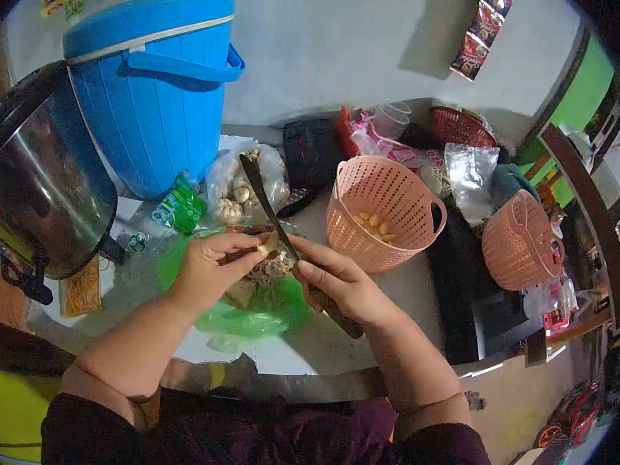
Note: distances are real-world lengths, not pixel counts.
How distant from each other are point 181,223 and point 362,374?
380mm

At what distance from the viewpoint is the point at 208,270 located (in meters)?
0.231

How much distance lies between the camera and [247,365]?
295mm

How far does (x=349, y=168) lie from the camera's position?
395 millimetres

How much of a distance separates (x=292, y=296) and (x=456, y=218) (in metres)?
0.349

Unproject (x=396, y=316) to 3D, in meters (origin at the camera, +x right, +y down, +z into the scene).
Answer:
(0.104, 0.097, 0.255)

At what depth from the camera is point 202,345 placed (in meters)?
0.294

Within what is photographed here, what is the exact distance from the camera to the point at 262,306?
0.330m

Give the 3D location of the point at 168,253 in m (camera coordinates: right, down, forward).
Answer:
(-0.226, 0.031, 0.332)

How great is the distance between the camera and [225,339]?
304mm

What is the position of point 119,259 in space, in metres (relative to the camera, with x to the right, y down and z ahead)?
(-0.319, 0.042, 0.304)

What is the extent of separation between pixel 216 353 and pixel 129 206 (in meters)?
0.327

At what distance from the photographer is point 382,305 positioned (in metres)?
0.250

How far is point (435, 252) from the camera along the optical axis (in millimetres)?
419

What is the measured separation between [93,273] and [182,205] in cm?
20.5

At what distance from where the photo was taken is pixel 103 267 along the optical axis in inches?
11.50
